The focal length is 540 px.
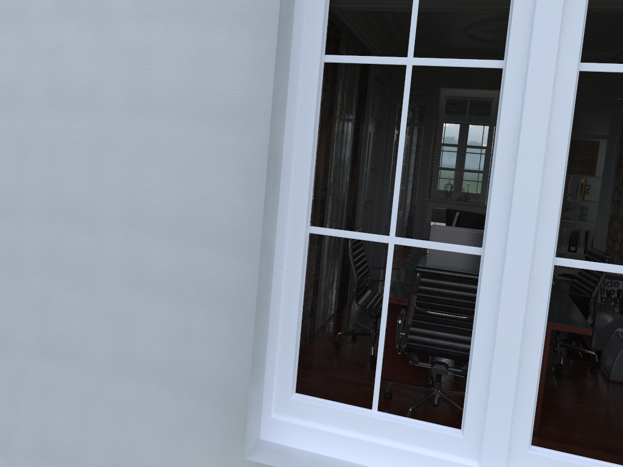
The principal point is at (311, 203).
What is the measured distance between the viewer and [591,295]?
459 centimetres

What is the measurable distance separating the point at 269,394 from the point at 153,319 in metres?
0.58

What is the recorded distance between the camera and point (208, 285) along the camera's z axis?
1981mm

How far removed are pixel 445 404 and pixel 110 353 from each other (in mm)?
2496

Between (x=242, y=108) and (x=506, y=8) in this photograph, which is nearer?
(x=242, y=108)

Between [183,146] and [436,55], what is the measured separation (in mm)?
5304

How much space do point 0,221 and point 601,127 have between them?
25.3ft

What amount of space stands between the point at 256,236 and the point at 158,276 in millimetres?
437

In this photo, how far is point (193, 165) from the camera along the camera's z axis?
1971mm

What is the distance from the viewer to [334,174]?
506cm

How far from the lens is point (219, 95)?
1.92 metres

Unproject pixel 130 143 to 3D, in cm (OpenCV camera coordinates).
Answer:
(-69, -23, 204)

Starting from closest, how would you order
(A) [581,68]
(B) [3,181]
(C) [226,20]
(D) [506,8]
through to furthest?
1. (A) [581,68]
2. (C) [226,20]
3. (B) [3,181]
4. (D) [506,8]

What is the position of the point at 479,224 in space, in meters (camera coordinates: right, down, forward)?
(1.67, 0.20, 5.34)

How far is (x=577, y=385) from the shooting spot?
14.1ft

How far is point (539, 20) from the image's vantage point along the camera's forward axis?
4.85 feet

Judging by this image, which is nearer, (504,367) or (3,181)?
(504,367)

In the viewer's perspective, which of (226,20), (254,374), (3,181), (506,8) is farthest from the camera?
(506,8)

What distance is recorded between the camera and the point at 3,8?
7.16 ft

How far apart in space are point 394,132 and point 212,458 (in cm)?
571

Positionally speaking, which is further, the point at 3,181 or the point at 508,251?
the point at 3,181

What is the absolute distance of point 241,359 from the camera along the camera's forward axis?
1.96m

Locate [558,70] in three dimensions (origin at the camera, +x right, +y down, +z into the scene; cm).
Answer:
(68, -37, 149)
